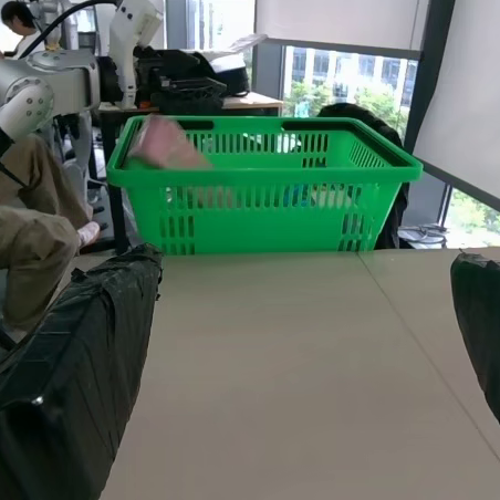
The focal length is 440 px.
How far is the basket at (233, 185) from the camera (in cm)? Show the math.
Actual size ~ 36.7 cm
Endpoints: (114, 184), (399, 187)
Size in the image = sqrt((399 - 114)**2 + (187 - 184)**2) = 285 px
Distance = focal length * actual size / size in the image = 440 * 36.7 / 285 = 56.7 cm
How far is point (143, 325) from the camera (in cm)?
8.9
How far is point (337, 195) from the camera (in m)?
0.583
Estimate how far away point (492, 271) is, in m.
0.086
